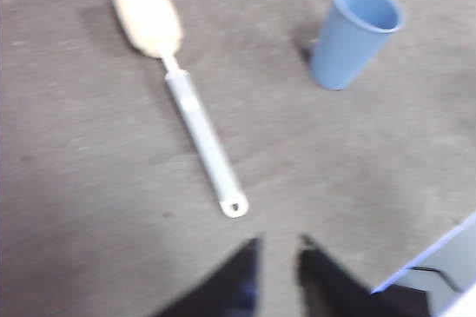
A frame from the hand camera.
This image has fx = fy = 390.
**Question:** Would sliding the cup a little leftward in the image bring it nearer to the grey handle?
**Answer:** Yes.

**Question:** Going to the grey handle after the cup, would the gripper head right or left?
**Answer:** Left.

